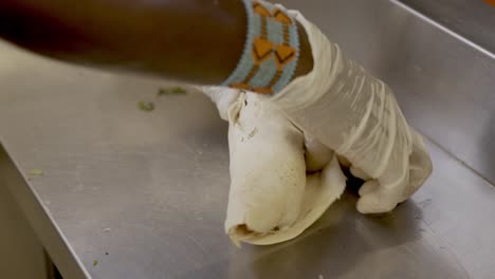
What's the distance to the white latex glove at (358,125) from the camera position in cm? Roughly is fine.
Maybe 63 centimeters.

